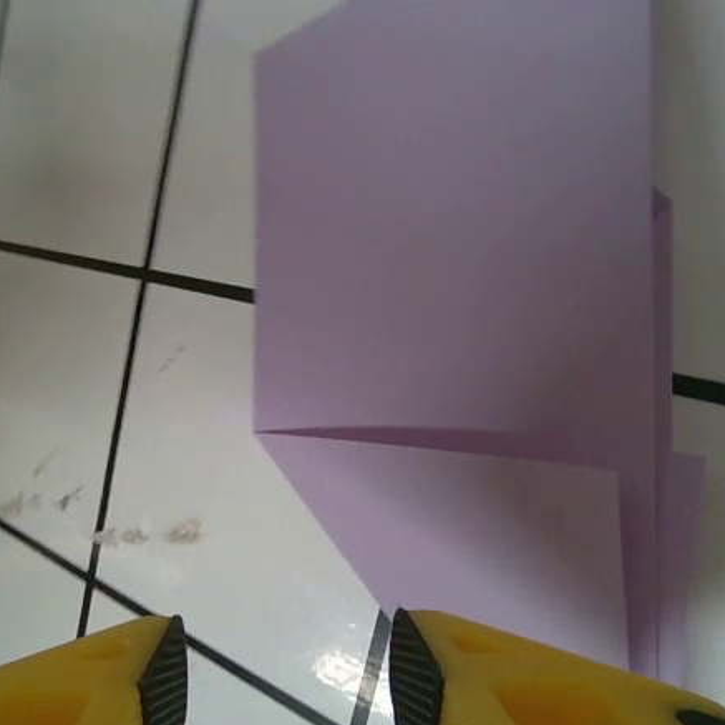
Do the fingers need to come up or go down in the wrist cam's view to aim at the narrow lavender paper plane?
up
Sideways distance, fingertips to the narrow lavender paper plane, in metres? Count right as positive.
+0.040
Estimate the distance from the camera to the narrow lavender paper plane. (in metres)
0.144
